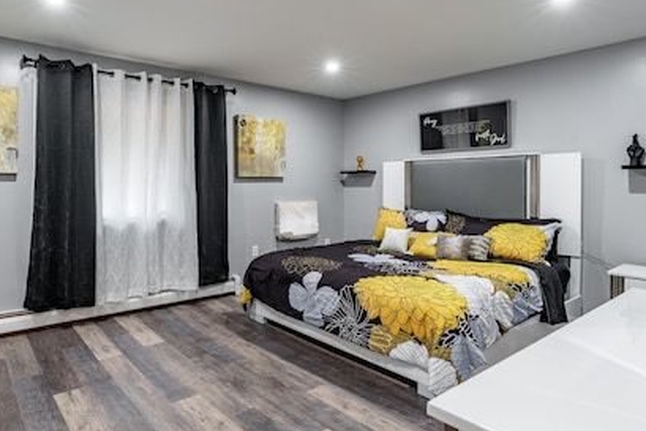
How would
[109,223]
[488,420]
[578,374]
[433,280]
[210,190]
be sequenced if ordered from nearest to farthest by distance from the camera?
[488,420]
[578,374]
[433,280]
[109,223]
[210,190]

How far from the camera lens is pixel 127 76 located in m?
3.61

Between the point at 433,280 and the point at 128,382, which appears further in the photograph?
the point at 433,280

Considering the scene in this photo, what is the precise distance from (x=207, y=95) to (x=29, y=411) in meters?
3.11

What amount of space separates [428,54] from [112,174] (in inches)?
120

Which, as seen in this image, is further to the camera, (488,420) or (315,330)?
(315,330)

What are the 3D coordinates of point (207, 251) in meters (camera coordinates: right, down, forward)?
(-1.21, 0.37, 4.24)

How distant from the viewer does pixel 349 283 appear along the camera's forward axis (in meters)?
2.96

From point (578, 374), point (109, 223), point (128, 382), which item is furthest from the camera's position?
point (109, 223)

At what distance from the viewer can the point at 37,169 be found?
3.08 m

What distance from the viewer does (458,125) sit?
471 centimetres

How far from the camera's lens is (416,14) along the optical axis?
119 inches

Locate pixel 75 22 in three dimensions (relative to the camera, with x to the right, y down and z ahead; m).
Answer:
(-1.81, -1.40, 2.76)

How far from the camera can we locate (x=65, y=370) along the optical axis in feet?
8.45

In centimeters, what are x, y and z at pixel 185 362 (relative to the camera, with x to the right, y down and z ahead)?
(-95, 99, 282)

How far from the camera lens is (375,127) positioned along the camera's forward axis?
5474 mm

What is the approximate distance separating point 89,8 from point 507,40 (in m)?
3.21

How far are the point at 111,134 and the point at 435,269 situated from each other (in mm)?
2930

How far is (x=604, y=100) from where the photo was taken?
154 inches

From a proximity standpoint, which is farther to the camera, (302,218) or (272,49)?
(302,218)

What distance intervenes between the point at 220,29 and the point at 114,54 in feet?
3.92

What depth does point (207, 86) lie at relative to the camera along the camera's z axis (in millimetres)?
4175

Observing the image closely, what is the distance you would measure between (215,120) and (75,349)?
97.8 inches
